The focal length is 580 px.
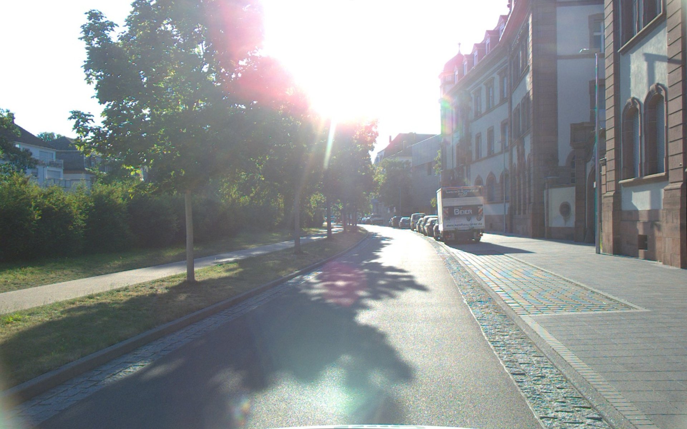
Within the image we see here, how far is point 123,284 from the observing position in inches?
502

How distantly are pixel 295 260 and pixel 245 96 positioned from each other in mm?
10064

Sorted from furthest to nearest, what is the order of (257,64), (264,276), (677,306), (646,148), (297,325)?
(646,148)
(264,276)
(257,64)
(677,306)
(297,325)

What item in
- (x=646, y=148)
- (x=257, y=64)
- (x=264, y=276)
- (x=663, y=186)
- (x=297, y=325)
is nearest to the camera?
(x=297, y=325)

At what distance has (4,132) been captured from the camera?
138 ft

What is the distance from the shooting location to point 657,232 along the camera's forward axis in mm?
17045

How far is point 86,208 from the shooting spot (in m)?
18.8

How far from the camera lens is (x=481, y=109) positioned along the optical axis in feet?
186

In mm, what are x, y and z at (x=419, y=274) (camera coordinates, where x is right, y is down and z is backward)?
(1908, 1627, -15629)

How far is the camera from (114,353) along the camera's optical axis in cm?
648

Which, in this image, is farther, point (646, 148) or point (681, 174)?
point (646, 148)

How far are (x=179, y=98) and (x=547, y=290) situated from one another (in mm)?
9249

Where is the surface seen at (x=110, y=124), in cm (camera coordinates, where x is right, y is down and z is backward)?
(-500, -174, -1212)

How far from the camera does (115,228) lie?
2054 centimetres

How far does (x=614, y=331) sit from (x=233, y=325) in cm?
523

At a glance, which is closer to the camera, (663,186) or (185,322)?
(185,322)

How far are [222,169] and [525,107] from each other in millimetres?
33037

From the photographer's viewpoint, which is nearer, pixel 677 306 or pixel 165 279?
pixel 677 306

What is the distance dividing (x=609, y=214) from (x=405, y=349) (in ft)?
54.2

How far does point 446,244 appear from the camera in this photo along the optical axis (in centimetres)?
3178

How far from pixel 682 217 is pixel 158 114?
13022 mm

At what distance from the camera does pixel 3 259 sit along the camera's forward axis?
51.0 feet

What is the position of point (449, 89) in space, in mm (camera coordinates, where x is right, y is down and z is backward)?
(12122, -13955, -69738)
